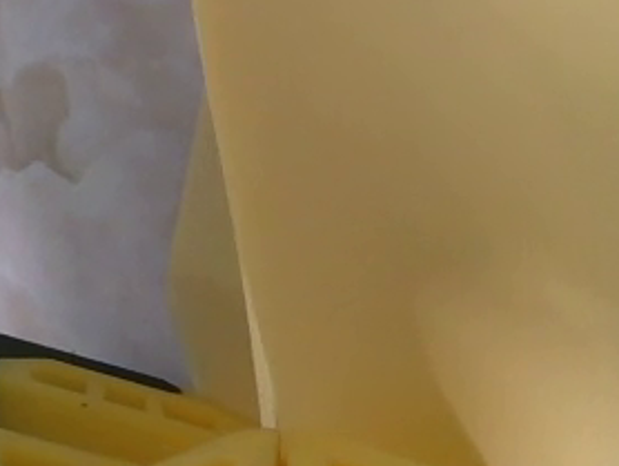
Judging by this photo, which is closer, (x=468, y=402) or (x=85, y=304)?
(x=468, y=402)

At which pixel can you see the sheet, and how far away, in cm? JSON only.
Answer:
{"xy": [522, 88], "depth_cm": 11.6}

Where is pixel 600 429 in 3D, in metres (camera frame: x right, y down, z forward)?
(0.038, 0.025, 0.118)

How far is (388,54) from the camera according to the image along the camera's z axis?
0.129 metres

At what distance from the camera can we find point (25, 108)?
206mm

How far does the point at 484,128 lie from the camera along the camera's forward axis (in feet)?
0.396

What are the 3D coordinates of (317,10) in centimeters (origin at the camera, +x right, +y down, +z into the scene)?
(0.1, -3.5, 13.7)

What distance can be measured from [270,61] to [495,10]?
0.134ft

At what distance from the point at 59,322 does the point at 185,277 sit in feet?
0.164

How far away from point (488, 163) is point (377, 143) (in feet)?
0.061

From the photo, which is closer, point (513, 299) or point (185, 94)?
point (513, 299)

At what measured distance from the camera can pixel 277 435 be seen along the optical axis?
8.9cm

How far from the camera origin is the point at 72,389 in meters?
0.155

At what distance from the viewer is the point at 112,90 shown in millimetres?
182

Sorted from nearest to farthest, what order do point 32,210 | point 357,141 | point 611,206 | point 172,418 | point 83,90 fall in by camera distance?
point 611,206, point 357,141, point 172,418, point 83,90, point 32,210

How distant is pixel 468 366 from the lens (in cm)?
12.8

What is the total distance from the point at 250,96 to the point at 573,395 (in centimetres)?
6.8

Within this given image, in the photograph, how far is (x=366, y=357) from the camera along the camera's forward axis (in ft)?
0.443
